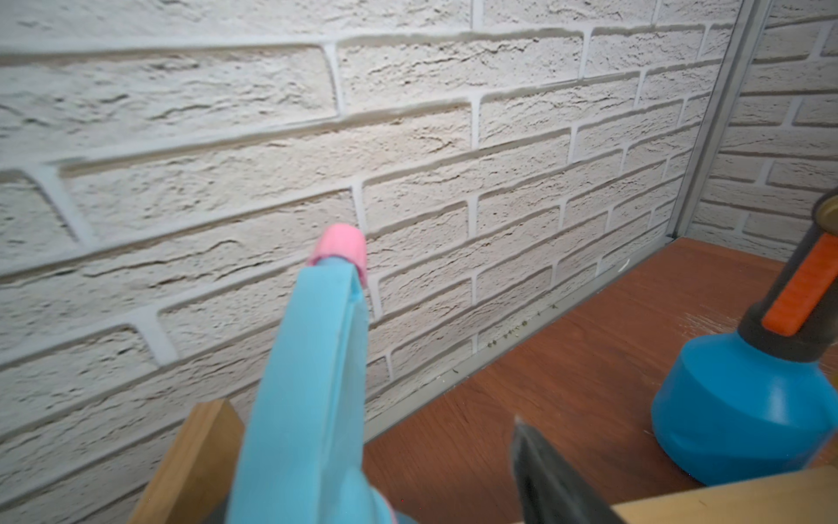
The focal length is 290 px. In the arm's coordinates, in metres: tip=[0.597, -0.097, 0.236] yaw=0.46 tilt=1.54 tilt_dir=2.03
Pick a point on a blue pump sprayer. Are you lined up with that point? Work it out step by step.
Blue pump sprayer: at (746, 399)
Where the gripper would land if it went straight down: below the picture
Offset right in the picture ≈ 0.232 m
Offset up in the picture ≈ 0.087 m
Picture right, in the arm's axes = (cos(yaw), sin(yaw)) = (cos(0.46), sin(0.46)) = (0.896, 0.444)
Picture up, in the arm's axes = (-sin(yaw), cos(yaw)) = (-0.444, 0.896)
Move = offset right × picture right + offset up × picture up = 0.232 × (0.896, 0.444) + 0.087 × (-0.444, 0.896) = (0.169, 0.181) m
New position = tip + move = (0.597, -0.097) + (0.169, 0.181) = (0.766, 0.084) m
Length of the move = √(0.169² + 0.181²) = 0.248 m
Lined up (within 0.02 m)? 0.248 ≥ 0.02, so no
